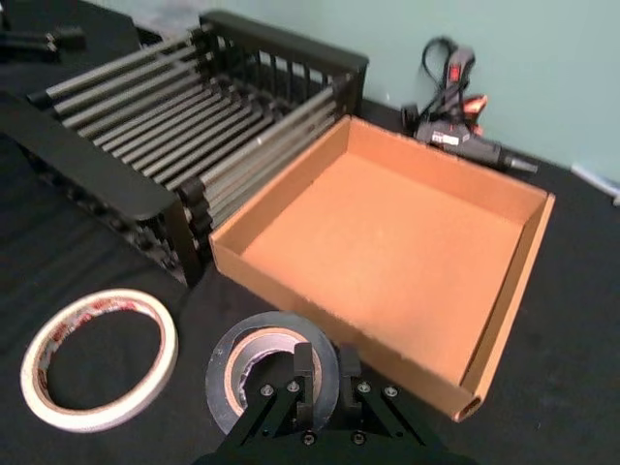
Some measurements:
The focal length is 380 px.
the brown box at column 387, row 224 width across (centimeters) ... 20.3
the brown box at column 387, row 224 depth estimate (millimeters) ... 339
